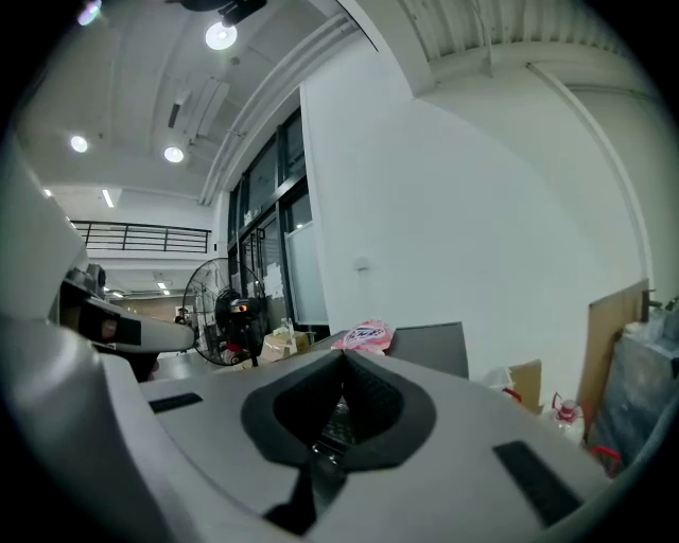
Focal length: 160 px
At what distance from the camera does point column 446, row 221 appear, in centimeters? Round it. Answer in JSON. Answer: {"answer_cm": 77}
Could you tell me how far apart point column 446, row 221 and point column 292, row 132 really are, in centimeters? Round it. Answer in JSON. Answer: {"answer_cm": 322}
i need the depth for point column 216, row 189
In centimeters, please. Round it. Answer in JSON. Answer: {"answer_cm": 380}
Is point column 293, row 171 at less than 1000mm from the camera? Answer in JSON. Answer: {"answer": false}
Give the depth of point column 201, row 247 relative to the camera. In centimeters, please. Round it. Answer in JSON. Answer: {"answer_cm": 385}
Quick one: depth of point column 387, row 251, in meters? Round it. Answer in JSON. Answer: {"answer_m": 0.98}
